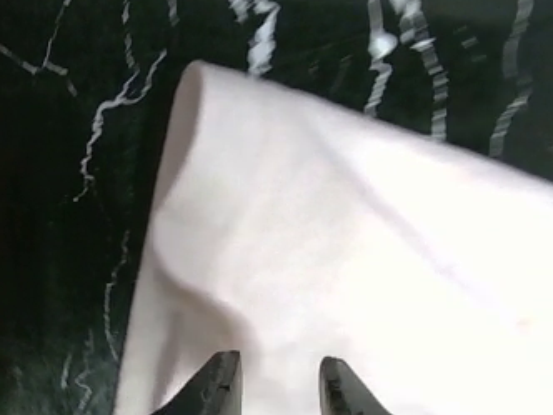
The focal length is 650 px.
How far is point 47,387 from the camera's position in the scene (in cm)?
18.8

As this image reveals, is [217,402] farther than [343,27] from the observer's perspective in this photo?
No

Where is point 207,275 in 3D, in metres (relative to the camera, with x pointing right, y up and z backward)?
(-0.020, -0.020, -0.189)

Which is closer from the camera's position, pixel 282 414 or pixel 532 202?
pixel 282 414

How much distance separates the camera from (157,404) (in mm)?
195

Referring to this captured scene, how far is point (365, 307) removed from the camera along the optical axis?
211mm

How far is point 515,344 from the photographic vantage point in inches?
9.58

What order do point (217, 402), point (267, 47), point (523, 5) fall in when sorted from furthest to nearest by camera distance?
point (523, 5), point (267, 47), point (217, 402)

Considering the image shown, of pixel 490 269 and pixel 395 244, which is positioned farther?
pixel 490 269

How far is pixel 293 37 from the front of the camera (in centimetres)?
20.3

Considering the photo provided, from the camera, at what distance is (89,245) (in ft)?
0.617

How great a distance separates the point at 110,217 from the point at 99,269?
15 mm

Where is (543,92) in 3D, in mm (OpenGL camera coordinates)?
(96, 41, -237)

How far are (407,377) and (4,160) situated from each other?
149 mm

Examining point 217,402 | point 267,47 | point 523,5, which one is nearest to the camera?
point 217,402

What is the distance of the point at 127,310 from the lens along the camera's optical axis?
0.193m

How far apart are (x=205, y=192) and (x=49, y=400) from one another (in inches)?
3.07

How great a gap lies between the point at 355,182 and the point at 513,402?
0.119m

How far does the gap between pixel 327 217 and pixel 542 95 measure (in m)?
0.100

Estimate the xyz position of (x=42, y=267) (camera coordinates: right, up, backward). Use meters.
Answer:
(-0.066, -0.017, -0.184)

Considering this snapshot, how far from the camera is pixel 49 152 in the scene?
182mm

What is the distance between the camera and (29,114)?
0.588ft

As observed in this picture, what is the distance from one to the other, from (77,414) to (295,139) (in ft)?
0.343
